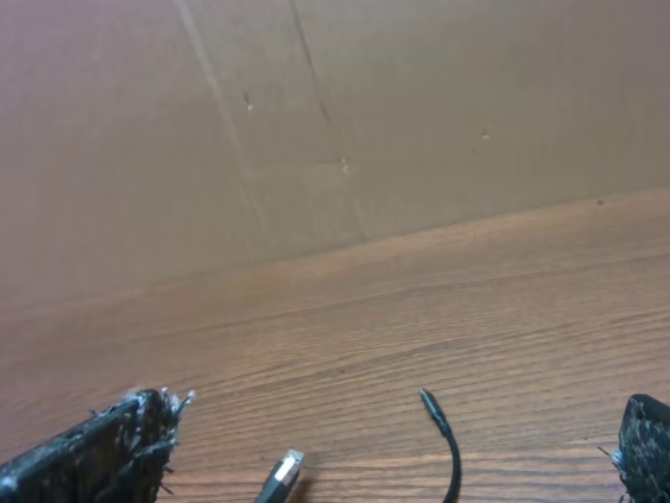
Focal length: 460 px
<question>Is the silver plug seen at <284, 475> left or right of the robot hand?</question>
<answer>The silver plug seen at <284, 475> is positioned to the gripper's left.</answer>
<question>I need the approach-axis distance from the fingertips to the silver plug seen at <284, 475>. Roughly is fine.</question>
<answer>Projected onto the approach axis, the distance from the fingertips to the silver plug seen at <284, 475> comes to 13 cm.</answer>
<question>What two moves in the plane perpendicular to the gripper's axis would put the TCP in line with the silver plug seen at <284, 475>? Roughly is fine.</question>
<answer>The in-plane displacement from the gripper axis to the silver plug seen at <284, 475> amounts to 8 cm left and 18 cm down.</answer>
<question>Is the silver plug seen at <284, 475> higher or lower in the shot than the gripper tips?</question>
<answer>The silver plug seen at <284, 475> is lower in the shot.</answer>
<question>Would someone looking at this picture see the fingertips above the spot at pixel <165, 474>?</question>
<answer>Yes.</answer>
